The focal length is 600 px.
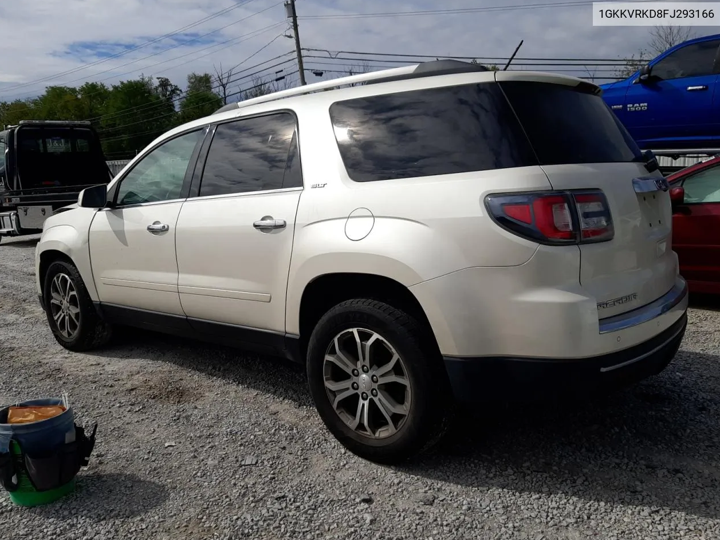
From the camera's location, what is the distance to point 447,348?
265 cm

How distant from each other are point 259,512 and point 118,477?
2.69 feet

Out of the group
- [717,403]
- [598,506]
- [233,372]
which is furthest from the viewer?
[233,372]

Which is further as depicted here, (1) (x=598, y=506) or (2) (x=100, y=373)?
(2) (x=100, y=373)

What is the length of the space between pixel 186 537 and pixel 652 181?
8.77 ft

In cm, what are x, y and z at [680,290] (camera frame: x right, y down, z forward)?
(165, 10, 310)

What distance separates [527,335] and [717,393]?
2.01 metres

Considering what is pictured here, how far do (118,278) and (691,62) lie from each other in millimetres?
7723

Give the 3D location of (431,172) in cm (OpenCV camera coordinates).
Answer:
(33, -45, 277)

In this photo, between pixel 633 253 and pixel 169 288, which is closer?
pixel 633 253

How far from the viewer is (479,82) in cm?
278

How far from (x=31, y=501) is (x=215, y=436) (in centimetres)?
95

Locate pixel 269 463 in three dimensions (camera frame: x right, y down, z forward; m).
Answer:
(-0.46, 0.98, 3.06)

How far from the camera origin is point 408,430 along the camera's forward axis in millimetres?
2811

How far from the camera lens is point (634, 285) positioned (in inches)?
105

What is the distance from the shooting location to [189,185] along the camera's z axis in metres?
3.96

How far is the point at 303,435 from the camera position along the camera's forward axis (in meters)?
3.37

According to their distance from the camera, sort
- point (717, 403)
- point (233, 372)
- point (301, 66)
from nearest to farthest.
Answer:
1. point (717, 403)
2. point (233, 372)
3. point (301, 66)

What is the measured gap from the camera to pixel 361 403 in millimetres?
3002

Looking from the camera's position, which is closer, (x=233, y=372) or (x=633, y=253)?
(x=633, y=253)

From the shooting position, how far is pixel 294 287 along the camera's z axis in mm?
3217

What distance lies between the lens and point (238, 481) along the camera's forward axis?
9.51ft

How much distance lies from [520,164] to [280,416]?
2070mm
